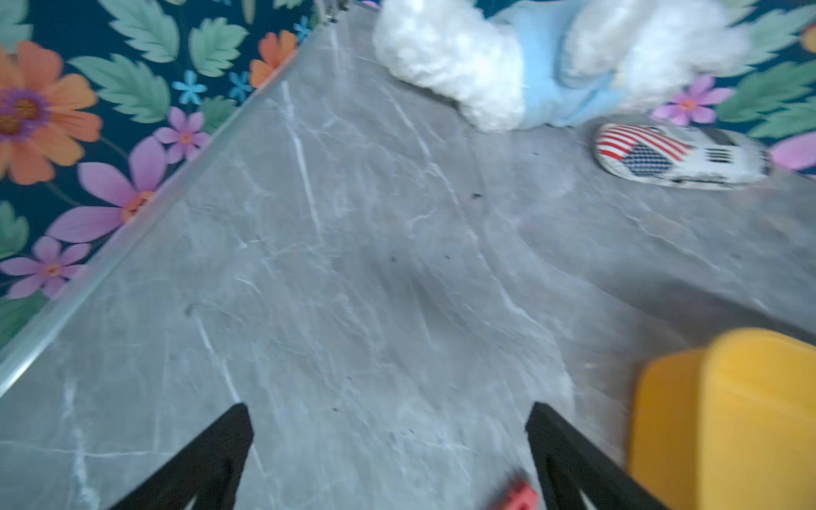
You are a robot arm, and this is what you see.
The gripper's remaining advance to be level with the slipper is 8.7 inches.
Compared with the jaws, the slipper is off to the right.
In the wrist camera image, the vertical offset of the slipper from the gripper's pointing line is 1.8 inches up.
